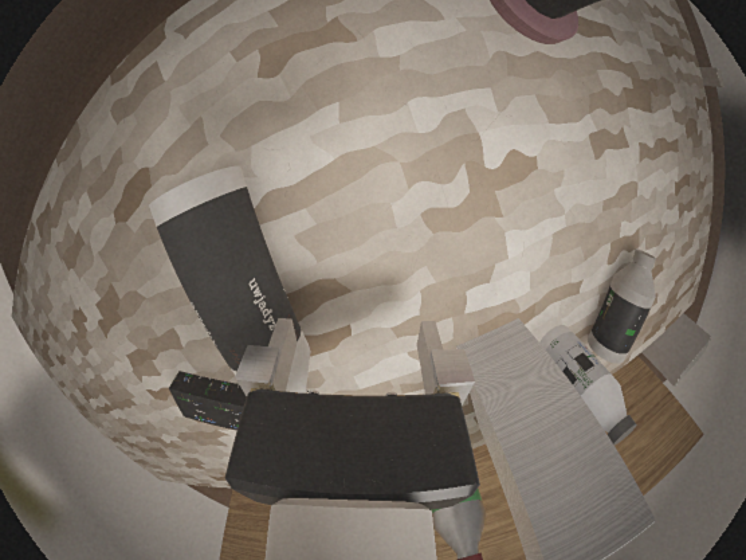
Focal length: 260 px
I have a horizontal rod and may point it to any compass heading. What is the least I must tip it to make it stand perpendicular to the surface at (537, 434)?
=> 0 deg.
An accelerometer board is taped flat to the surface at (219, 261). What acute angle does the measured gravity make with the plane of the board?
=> 60 deg.
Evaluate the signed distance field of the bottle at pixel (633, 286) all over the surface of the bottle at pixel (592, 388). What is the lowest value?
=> 2.3 centimetres.
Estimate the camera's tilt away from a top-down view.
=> 26 deg.
